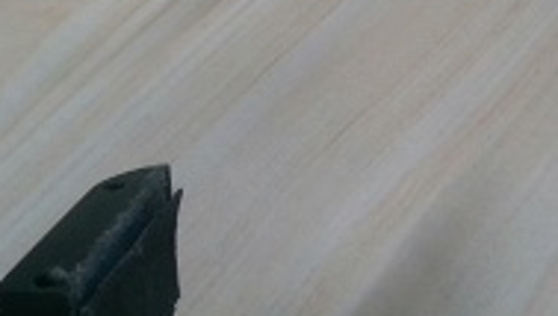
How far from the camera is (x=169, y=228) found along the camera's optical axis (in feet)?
0.302

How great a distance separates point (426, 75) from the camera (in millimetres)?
165

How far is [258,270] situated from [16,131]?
0.064 m

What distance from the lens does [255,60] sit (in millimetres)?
163

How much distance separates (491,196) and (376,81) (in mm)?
41

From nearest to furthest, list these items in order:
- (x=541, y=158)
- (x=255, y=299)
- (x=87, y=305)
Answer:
(x=87, y=305), (x=255, y=299), (x=541, y=158)

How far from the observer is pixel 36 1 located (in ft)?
0.547

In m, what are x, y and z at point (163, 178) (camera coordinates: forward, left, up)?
(0.092, 0.016, -0.003)

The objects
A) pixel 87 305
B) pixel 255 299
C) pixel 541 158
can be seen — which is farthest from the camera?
pixel 541 158

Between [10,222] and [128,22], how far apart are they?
0.190 ft

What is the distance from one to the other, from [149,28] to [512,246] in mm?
104

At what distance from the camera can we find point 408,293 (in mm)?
138

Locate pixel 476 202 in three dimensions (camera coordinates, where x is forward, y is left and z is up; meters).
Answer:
(0.149, -0.047, -0.011)

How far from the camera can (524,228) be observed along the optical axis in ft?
0.482

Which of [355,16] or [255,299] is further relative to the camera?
[355,16]

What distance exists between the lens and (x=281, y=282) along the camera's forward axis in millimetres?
138

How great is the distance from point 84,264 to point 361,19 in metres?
0.121

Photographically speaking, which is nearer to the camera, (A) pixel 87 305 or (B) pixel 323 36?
(A) pixel 87 305

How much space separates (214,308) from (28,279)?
0.232 ft

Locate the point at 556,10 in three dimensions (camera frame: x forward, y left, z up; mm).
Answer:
(178, -80, 42)

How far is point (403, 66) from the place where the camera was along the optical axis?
0.543 ft

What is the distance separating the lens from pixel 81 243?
7.3 cm
